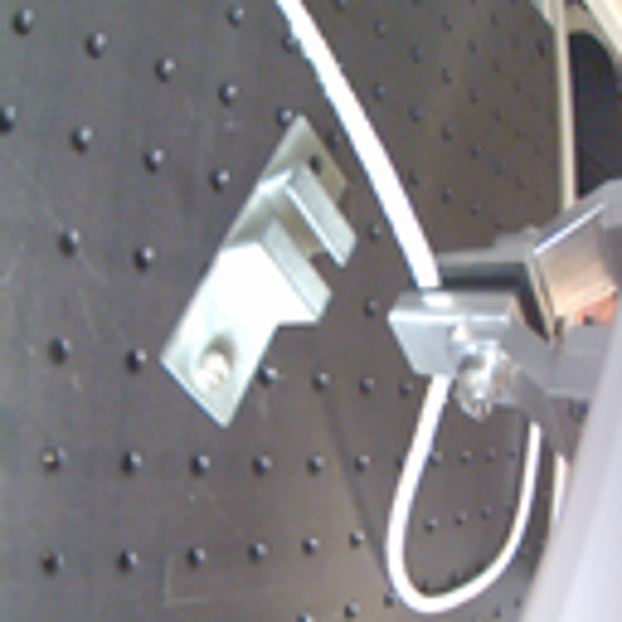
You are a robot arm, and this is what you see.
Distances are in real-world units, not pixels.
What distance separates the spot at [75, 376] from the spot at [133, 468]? 2.9 centimetres or so.
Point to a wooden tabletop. I don't see any wooden tabletop in this image.
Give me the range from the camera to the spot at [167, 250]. Close to 16.2 centimetres.
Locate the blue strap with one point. I don't see the blue strap anywhere in the frame.
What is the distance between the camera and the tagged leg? This photo doesn't show any tagged leg.
